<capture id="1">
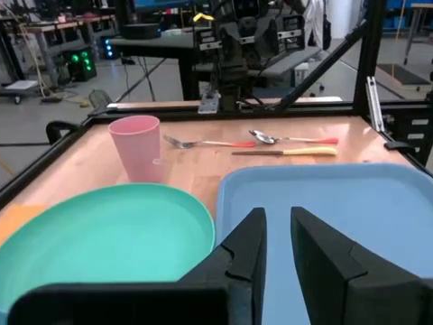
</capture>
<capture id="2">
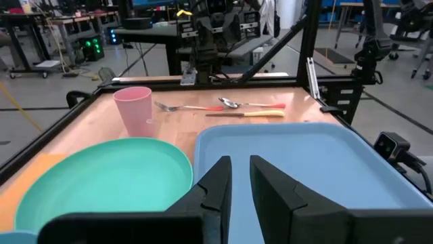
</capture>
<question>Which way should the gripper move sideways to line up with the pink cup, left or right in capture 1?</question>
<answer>left</answer>
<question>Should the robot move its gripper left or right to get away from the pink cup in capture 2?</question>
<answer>right</answer>
